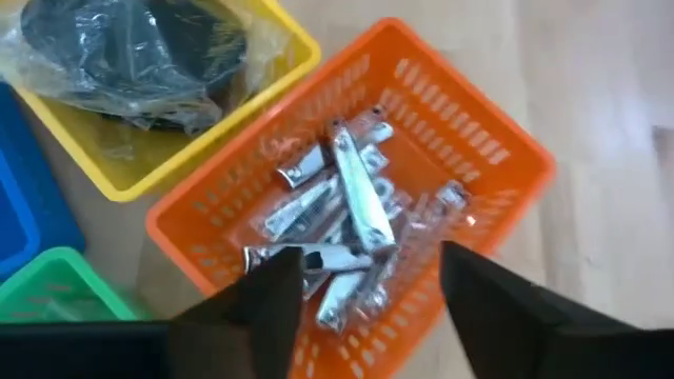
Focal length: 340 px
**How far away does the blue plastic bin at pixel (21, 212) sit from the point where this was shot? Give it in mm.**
About 126 mm

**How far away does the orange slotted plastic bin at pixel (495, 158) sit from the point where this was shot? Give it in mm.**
About 180 mm

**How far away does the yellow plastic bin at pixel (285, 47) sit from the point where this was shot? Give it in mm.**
About 165 mm

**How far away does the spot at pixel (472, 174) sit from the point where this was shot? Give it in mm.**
About 198 mm

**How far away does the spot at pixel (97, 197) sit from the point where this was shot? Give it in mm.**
About 188 mm

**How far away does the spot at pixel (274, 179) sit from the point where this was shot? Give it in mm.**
About 193 mm

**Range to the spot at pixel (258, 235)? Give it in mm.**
About 192 mm

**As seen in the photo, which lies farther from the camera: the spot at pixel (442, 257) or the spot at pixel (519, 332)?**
The spot at pixel (442, 257)

